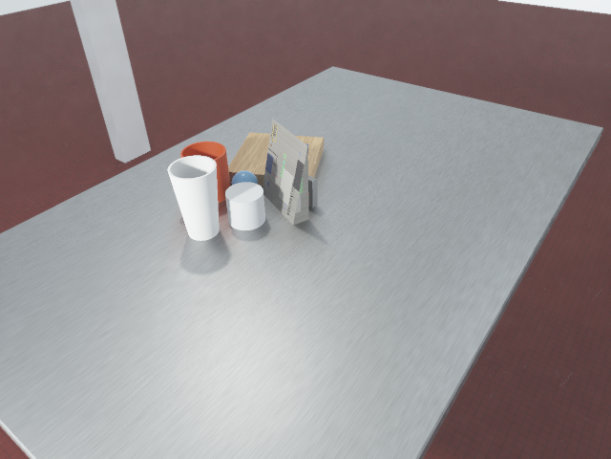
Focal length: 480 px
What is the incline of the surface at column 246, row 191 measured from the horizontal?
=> ~0°
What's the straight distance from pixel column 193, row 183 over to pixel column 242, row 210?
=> ~9.3 cm
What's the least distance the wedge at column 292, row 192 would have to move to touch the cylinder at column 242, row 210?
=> ~2.5 cm
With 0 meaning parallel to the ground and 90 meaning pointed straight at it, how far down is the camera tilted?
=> ~37°
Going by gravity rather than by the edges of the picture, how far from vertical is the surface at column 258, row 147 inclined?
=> ~90°
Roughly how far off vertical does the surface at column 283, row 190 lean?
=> ~13°
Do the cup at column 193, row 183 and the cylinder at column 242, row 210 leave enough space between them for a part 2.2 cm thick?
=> nope
